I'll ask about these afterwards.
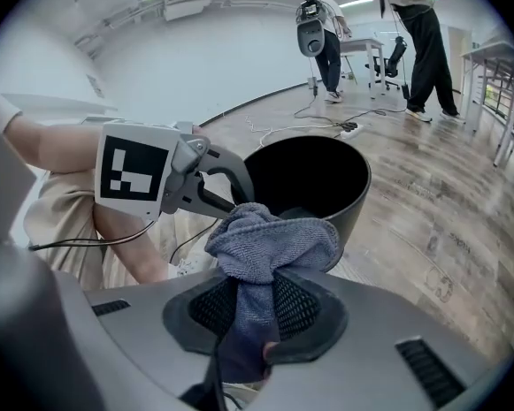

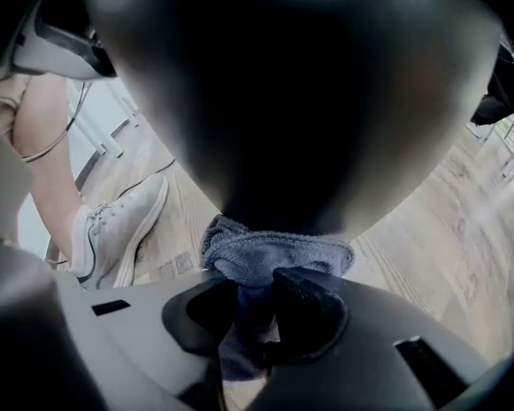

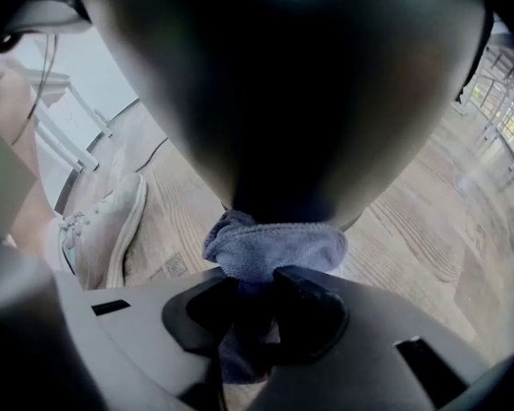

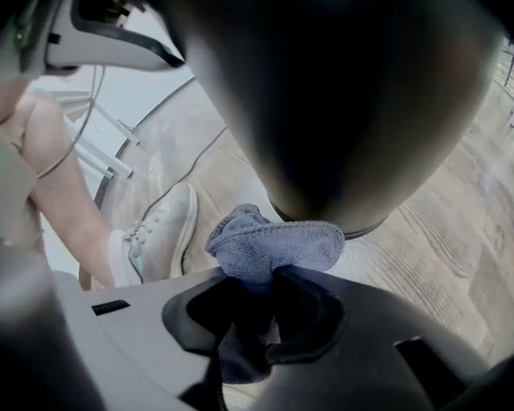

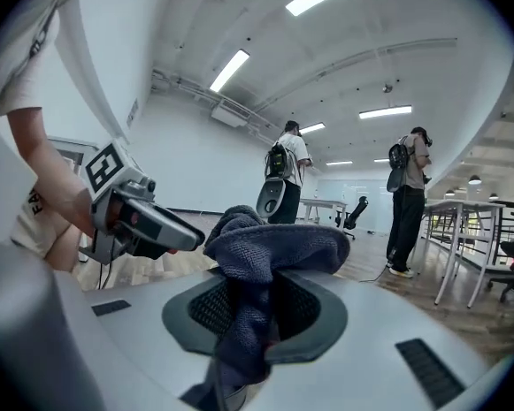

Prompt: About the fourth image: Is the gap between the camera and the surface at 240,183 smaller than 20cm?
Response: nope

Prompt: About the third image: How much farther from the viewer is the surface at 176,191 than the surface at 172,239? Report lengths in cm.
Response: 4.2cm

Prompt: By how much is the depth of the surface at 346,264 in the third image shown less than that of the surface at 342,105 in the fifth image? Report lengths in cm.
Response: 250.0cm

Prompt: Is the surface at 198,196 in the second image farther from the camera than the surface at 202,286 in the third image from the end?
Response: yep

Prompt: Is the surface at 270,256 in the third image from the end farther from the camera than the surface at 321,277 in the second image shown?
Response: yep

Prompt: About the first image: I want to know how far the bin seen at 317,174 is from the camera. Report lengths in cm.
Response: 26.9cm

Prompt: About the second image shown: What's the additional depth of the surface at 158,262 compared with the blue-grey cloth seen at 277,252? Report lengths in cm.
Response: 11.3cm

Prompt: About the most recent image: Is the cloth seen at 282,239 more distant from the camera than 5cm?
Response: yep

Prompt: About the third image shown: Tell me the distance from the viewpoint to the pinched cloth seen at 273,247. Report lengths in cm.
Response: 9.0cm

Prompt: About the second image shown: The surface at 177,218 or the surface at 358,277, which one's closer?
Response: the surface at 358,277

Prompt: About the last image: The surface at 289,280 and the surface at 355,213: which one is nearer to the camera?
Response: the surface at 289,280

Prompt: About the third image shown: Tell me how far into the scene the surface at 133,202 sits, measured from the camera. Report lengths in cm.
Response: 19.7cm

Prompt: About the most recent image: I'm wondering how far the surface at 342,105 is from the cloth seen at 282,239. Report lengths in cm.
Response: 427.9cm

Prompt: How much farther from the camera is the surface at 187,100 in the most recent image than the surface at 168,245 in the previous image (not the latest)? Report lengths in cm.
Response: 224.0cm

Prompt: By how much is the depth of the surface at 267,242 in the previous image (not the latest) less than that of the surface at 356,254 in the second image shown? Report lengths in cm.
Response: 6.2cm

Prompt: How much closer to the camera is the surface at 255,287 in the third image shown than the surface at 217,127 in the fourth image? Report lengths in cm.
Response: 33.1cm

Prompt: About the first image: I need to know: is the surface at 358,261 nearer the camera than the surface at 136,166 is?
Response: nope

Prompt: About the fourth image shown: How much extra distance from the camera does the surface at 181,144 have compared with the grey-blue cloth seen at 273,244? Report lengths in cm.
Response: 39.2cm

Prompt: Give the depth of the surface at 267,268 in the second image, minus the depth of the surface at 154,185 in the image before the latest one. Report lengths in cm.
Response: -33.5cm

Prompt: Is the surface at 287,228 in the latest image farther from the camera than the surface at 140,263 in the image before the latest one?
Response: nope

